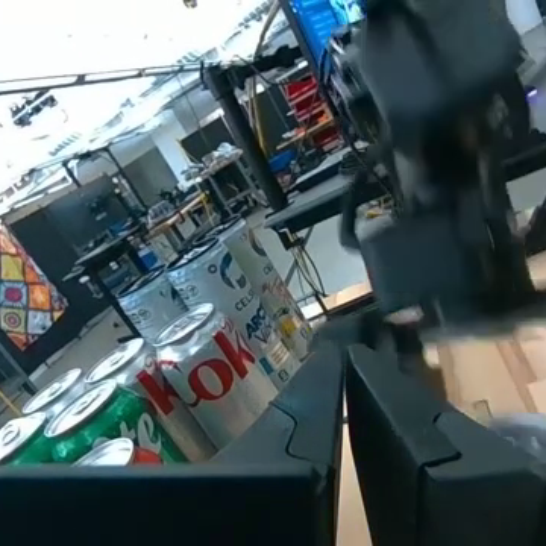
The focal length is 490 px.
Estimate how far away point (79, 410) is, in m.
0.315
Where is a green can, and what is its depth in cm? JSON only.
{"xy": [106, 416], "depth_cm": 31.0}
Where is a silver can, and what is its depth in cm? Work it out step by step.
Location: (222, 384)
Edge pixels: (180, 398), (248, 347)
Apparent size = √((248 − 180)² + (398 − 347)²) = 85 px
Real size ≈ 6.2 cm
Depth = focal length × real size ÷ apparent size = 490 × 6.2 ÷ 85 = 35.7 cm
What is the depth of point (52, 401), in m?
0.385
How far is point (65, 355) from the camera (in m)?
4.791
